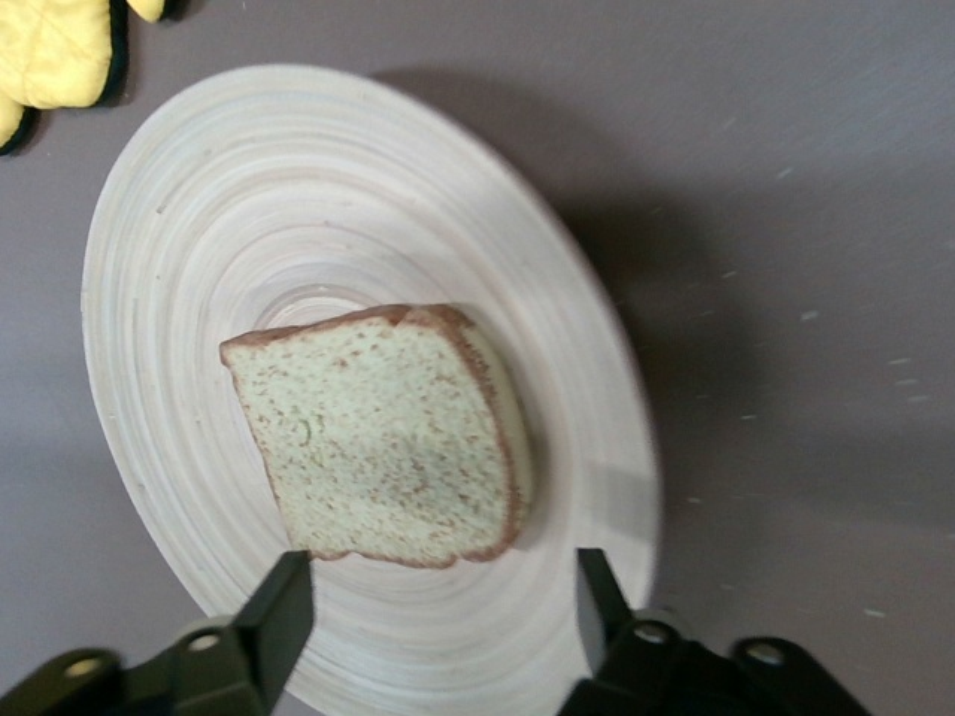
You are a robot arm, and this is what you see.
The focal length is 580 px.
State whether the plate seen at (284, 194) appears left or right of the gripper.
left
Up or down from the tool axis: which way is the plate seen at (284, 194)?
up
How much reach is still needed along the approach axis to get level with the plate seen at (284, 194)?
85 mm
